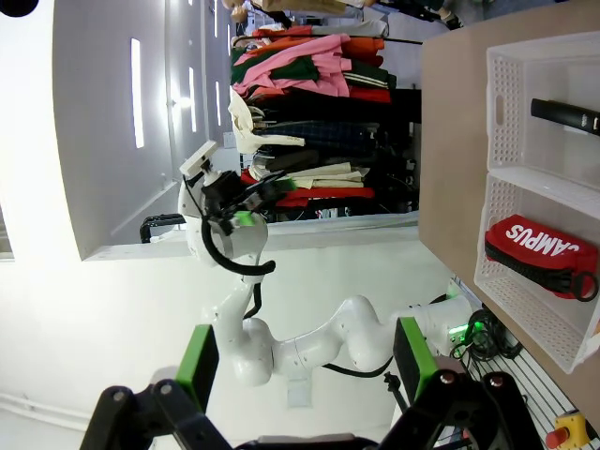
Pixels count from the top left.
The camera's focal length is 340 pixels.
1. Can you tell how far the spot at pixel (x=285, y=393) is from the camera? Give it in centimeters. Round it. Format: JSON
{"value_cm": 196}
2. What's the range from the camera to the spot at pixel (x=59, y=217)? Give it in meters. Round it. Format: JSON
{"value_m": 1.59}
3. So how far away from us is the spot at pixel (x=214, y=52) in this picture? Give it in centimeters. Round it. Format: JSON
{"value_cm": 539}
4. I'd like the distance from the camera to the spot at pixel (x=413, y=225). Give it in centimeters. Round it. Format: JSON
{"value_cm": 228}
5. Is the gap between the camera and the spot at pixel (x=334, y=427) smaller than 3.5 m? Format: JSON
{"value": true}
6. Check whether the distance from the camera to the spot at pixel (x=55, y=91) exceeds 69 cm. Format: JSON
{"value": true}
